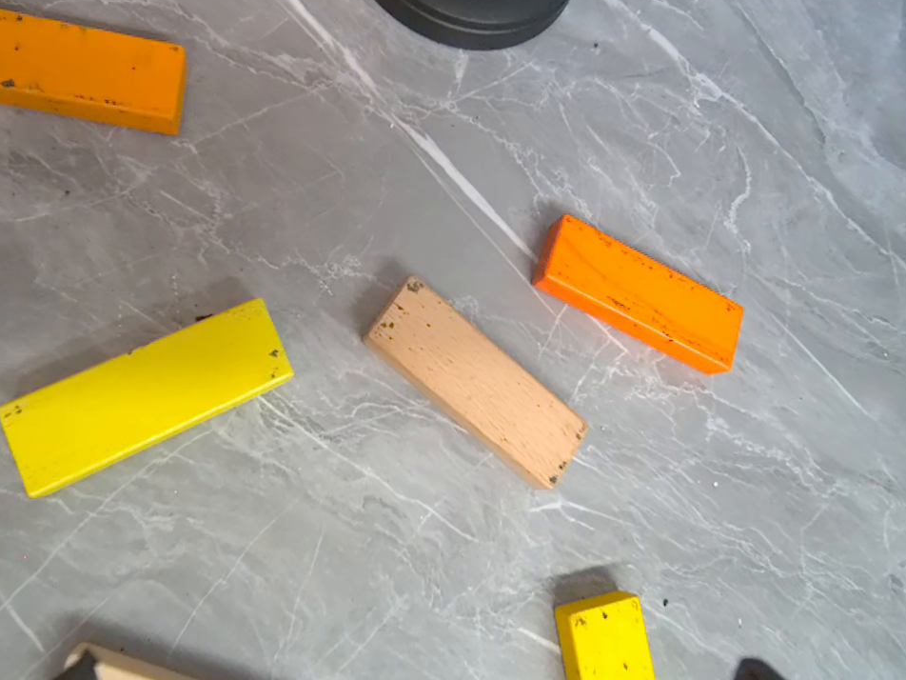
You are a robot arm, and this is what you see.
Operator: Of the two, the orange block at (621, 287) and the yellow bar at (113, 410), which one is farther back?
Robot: The orange block sits farther back.
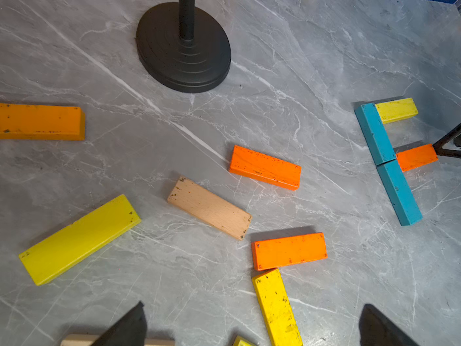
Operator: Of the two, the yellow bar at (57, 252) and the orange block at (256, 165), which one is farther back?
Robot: The orange block sits farther back.
